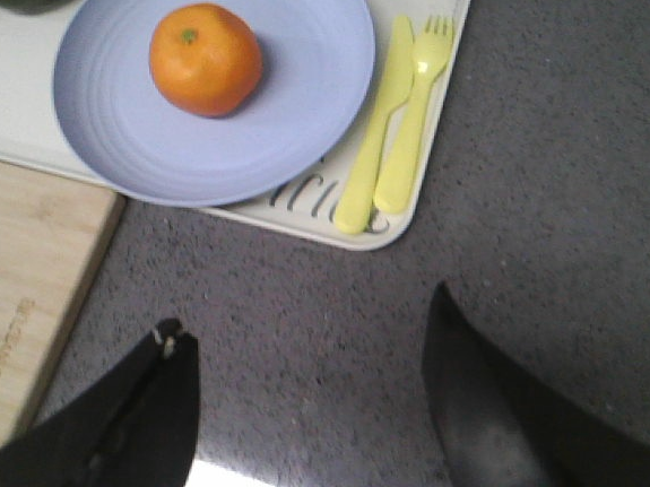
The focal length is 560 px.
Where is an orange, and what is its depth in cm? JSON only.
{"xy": [205, 57], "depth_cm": 34.3}
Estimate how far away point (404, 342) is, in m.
0.33
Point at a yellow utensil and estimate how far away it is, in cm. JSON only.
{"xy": [353, 209], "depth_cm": 35.4}
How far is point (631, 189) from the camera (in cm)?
34.8
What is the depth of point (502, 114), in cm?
37.6
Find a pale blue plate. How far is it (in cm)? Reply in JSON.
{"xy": [162, 154], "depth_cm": 39.2}
